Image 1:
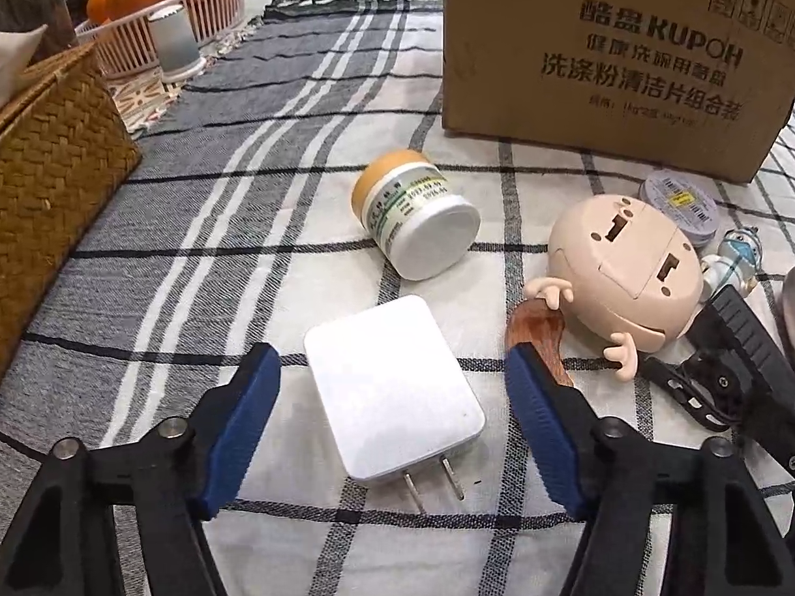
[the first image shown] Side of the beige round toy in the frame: right.
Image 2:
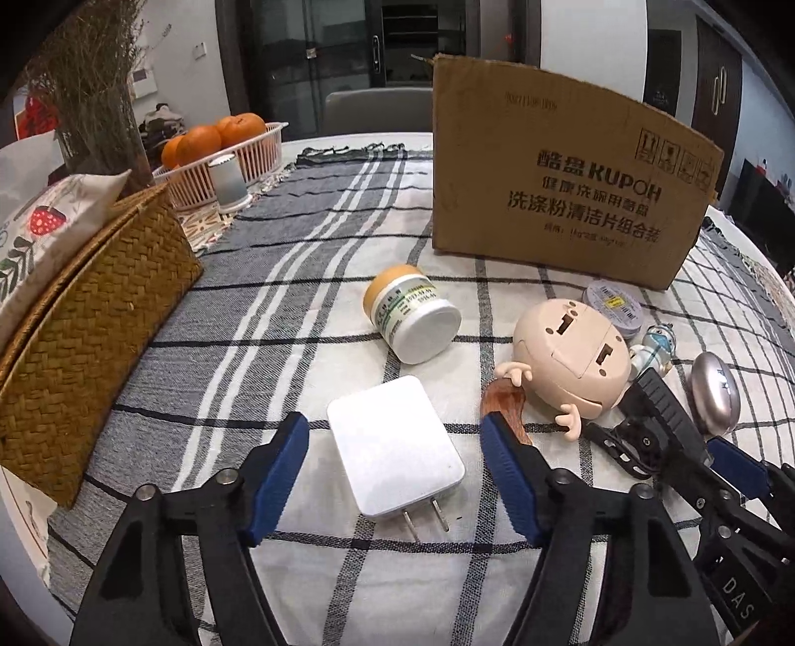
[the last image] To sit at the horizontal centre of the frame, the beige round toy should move left.
